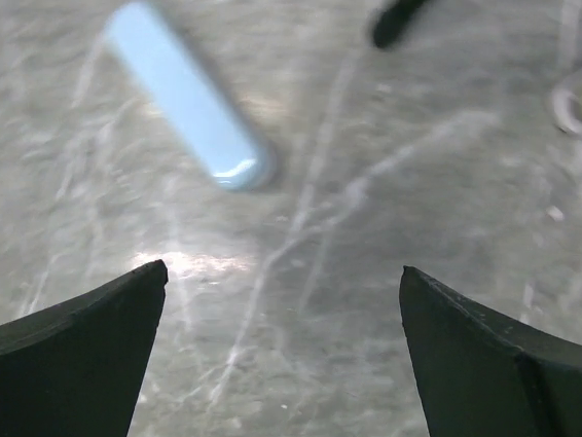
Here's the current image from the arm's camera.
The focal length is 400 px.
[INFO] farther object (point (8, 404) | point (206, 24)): Point (206, 24)
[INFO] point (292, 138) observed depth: 23.5 cm
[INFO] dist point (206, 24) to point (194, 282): 15.1 cm
